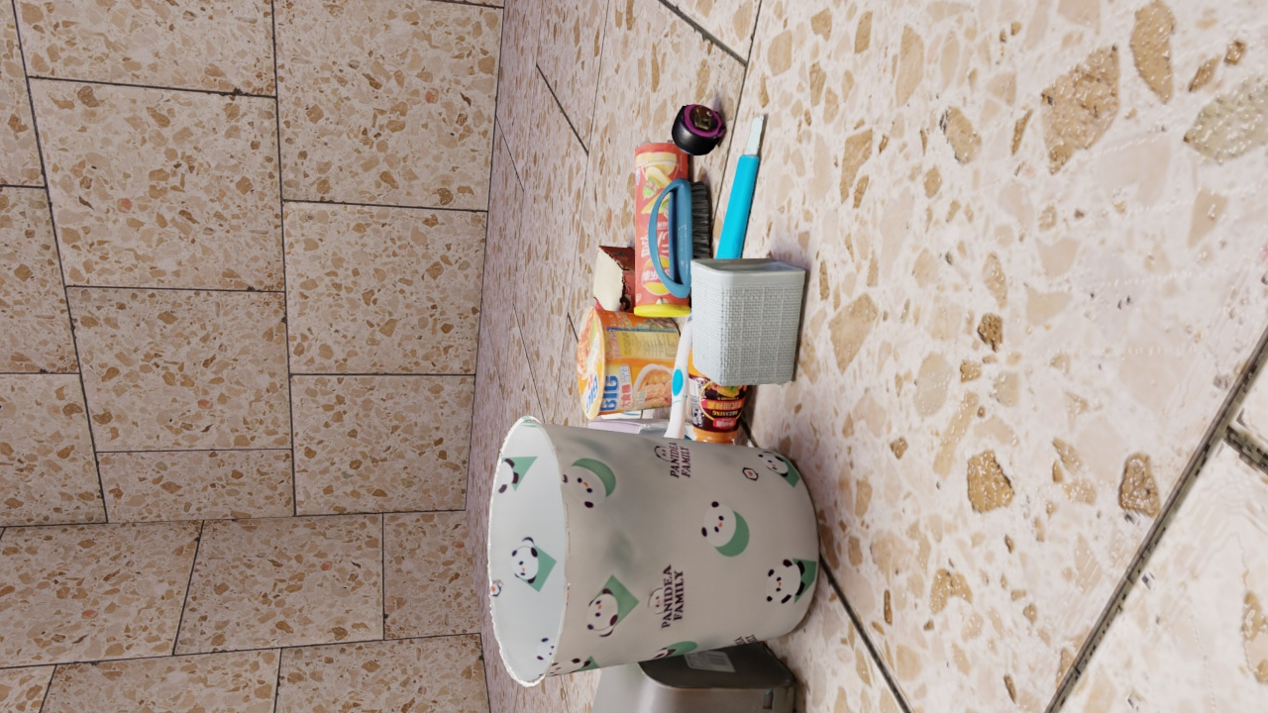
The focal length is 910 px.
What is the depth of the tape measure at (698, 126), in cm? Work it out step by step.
Edges: (671, 129), (726, 129)
Real size across the view ≈ 6.3 cm
Apparent size = 726 - 671 = 55 px
Distance from the camera = focal length * real size / apparent size = 910 * 6.3 / 55 = 104.2 cm
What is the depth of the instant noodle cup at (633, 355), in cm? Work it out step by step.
Edges: (596, 304), (595, 417)
Real size across the view ≈ 15.1 cm
Apparent size = sqrt((596 - 595)^2 + (417 - 304)^2) = 113 px
Distance from the camera = focal length * real size / apparent size = 910 * 15.1 / 113 = 121.6 cm
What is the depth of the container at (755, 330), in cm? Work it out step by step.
Edges: (748, 258), (748, 385)
Real size across the view ≈ 12.1 cm
Apparent size = 385 - 258 = 127 px
Distance from the camera = focal length * real size / apparent size = 910 * 12.1 / 127 = 86.7 cm
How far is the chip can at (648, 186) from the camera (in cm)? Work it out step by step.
Edges: (659, 142), (661, 317)
Real size across the view ≈ 22.0 cm
Apparent size = sqrt((661 - 659)^2 + (317 - 142)^2) = 175 px
Distance from the camera = focal length * real size / apparent size = 910 * 22.0 / 175 = 114.4 cm
